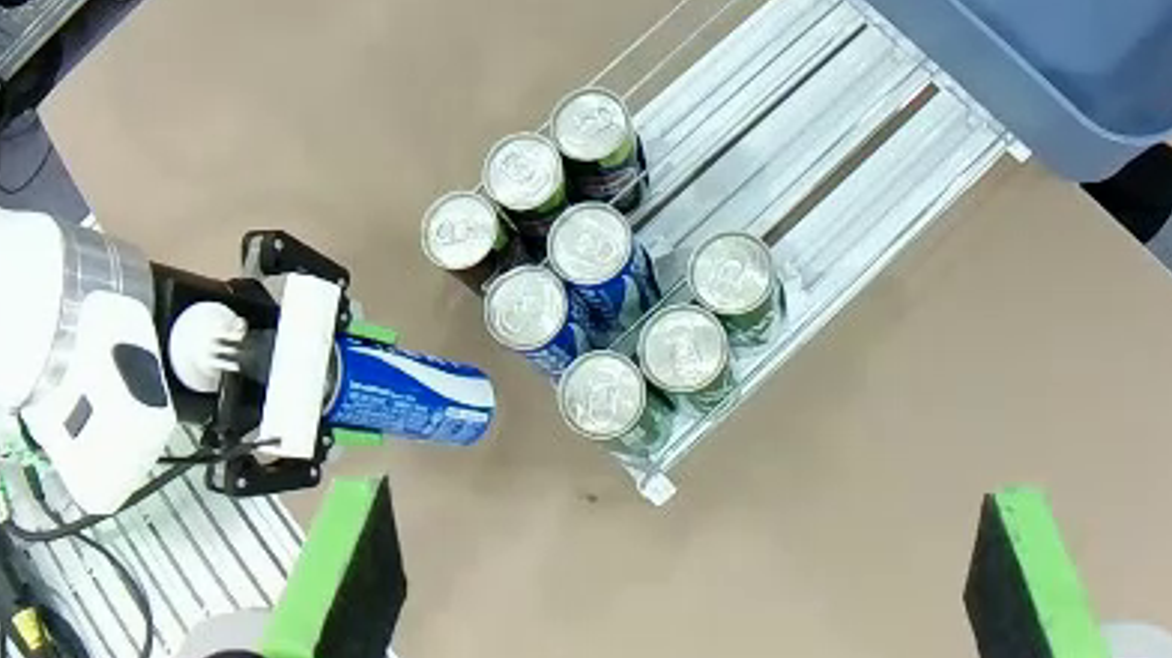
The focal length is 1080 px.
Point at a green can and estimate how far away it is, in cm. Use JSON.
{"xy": [680, 345], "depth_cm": 61.4}
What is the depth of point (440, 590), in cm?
72.8
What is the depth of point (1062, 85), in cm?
57.8
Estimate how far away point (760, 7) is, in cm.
83.2
